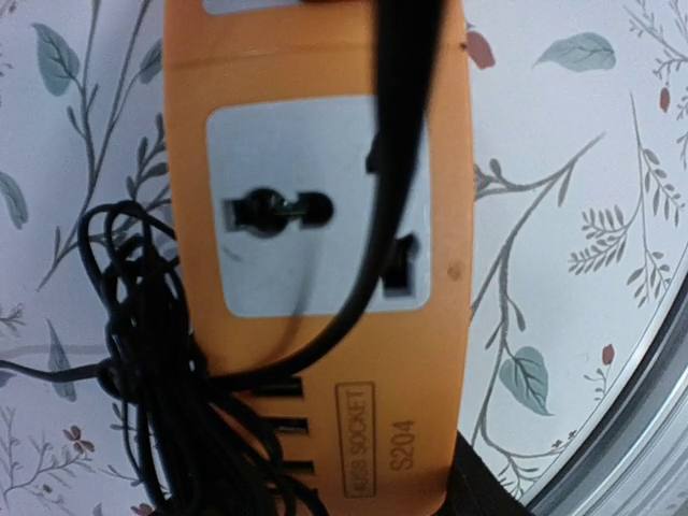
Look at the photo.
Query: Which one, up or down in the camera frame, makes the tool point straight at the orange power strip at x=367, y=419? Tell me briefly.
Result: Up, in the camera frame.
